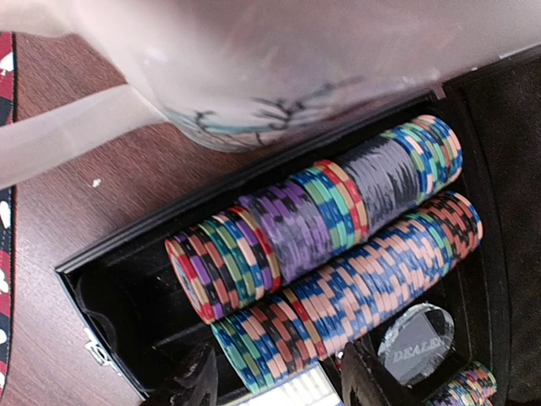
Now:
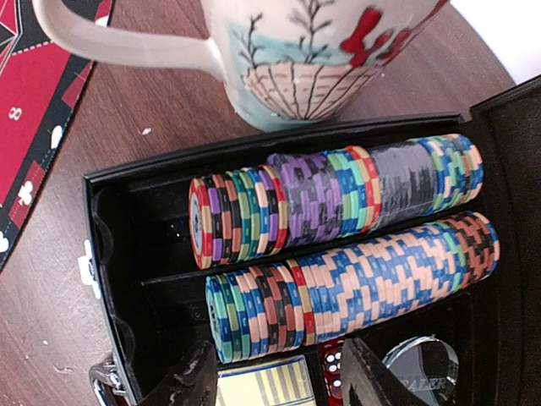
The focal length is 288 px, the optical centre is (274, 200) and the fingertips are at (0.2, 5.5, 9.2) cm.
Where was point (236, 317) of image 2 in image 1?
[255, 363]
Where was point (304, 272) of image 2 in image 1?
[305, 306]
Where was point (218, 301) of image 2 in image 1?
[234, 354]
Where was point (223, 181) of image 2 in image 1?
[203, 245]
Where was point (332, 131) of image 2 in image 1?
[302, 151]
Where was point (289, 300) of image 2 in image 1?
[298, 336]
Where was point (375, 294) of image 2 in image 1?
[374, 308]
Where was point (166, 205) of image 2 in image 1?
[146, 262]
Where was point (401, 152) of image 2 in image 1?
[379, 159]
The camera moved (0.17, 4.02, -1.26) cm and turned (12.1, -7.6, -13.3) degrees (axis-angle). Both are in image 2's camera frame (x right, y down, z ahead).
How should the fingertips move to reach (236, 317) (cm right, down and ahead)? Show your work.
Same point in image 1: (255, 363)
Lens distortion: too large to triangulate
Depth: about 10.1 cm
Right of the camera: about -1.4 cm
Down from the camera: about 4.4 cm
From the fingertips = (right, down, depth) - fingertips = (-1.4, 4.4, 10.1) - (0.2, 5.5, 9.2) = (-1.6, -1.1, 0.9) cm
Between the fingers? maybe
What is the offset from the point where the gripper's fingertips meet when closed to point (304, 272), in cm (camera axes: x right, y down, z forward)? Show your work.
Same point in image 1: (305, 306)
Lens distortion: small
Corrected for the turn = (305, 306) rotated by (-12.1, 7.6, 13.3) degrees = (313, 394)
Shift in y = 394 - 272 = 122 px
Pixels from centre = 394 - 200 = 194 px
Depth = (focal length * move down - pixels from centre * move ahead) / shift = (288 * 4.02 - 194 * (-1.26)) / 122 = (1157.76 - (-244.44)) / 122 = 1402.2 / 122 = 11.5 cm
Right of the camera = (x - centre x) * depth / focal length = (304 - 274) * 11.5 / 288 = 1.2 cm
Down from the camera = (y - centre y) * depth / focal length = (272 - 200) * 11.5 / 288 = 2.9 cm
From the fingertips = (right, down, depth) - fingertips = (1.2, 2.9, 11.5) - (0.2, 5.5, 9.2) = (1.0, -2.6, 2.3) cm
Between the fingers? no
